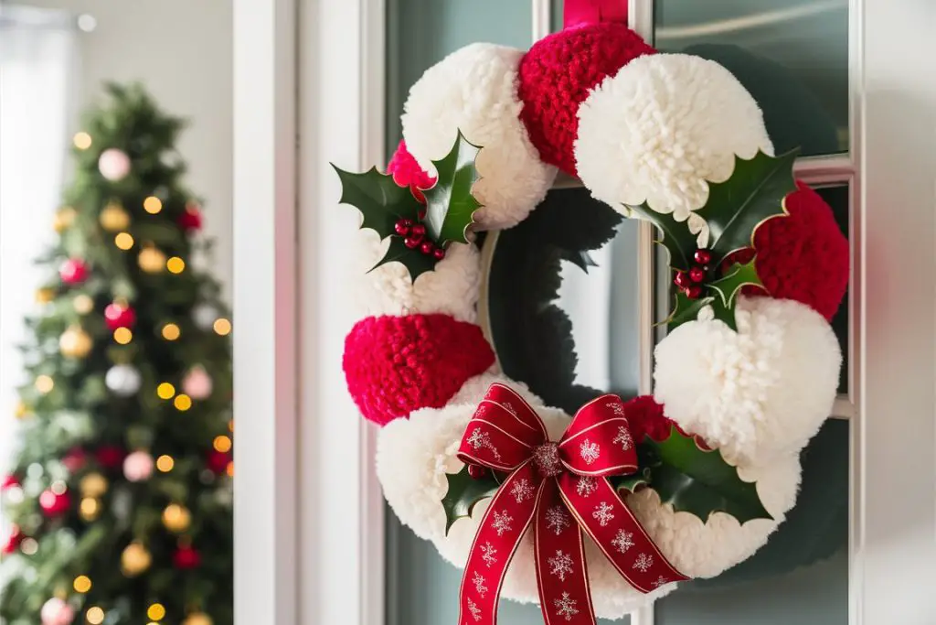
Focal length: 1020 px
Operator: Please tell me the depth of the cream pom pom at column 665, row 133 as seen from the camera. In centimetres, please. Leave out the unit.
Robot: 67.6
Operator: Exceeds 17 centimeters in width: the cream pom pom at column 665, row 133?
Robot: No
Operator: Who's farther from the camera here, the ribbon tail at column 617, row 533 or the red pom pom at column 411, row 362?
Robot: red pom pom
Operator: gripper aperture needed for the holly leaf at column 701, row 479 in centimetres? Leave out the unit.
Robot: 4.5
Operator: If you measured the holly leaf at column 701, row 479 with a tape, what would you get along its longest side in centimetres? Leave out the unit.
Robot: 9.5
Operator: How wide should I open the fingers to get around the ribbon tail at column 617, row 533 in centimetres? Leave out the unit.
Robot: 3.2
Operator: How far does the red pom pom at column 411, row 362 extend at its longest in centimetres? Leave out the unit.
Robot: 11.5
